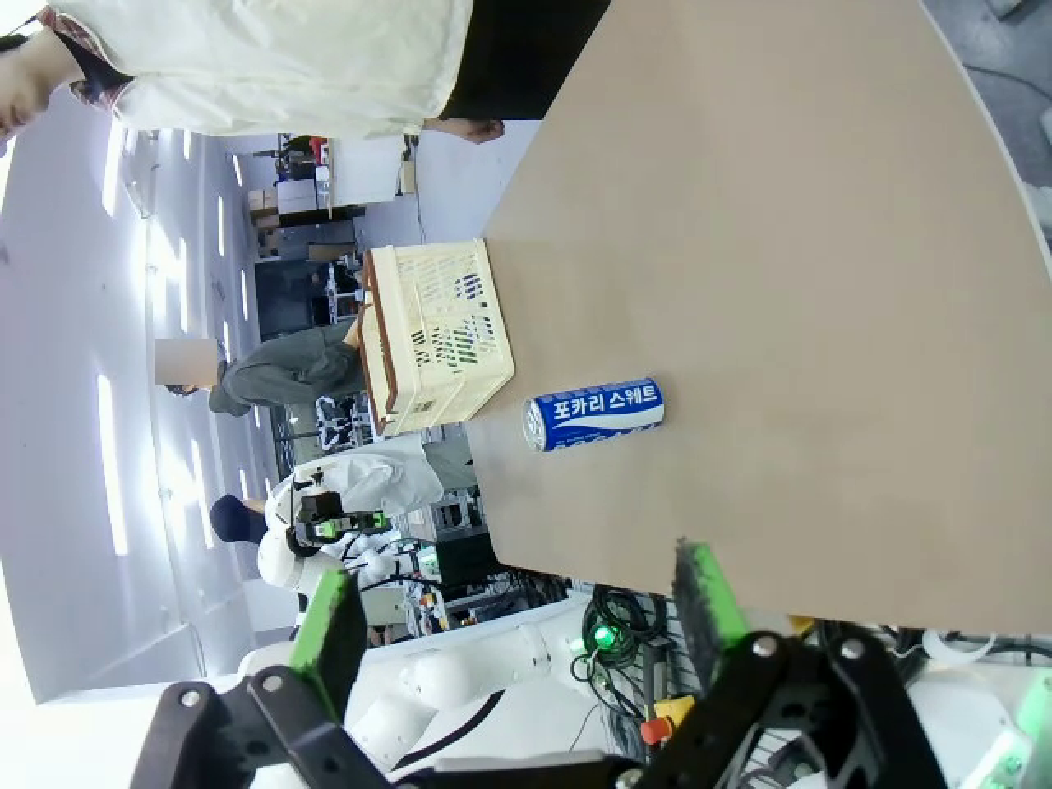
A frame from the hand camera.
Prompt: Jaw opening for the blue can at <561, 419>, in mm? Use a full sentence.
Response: The width across the blue can at <561, 419> works out to 50 mm.

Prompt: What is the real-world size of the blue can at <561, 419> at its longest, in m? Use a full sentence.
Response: At full length, the blue can at <561, 419> measures close to 0.138 m.

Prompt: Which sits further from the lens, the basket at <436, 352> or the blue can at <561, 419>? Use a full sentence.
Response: For the blue can at <561, 419> versus the basket at <436, 352>, the deeper object is the basket.

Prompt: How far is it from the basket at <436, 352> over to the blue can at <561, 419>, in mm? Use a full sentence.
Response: The segment joining the basket at <436, 352> and the blue can at <561, 419> has a length of 426 mm.

